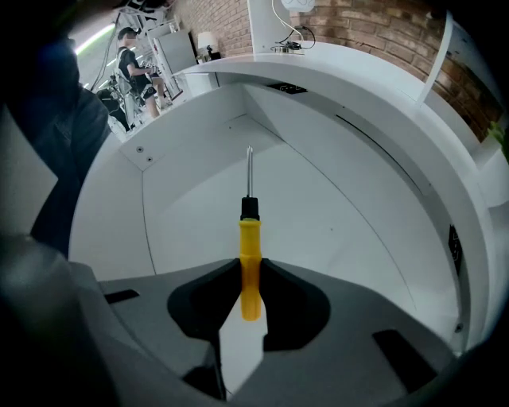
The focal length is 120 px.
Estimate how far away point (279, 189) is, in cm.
15.9
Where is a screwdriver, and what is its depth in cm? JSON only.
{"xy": [250, 238], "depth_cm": 10.1}
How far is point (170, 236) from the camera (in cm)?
14.7
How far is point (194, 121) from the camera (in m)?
0.21
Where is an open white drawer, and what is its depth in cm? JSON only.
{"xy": [318, 231], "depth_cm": 13.0}
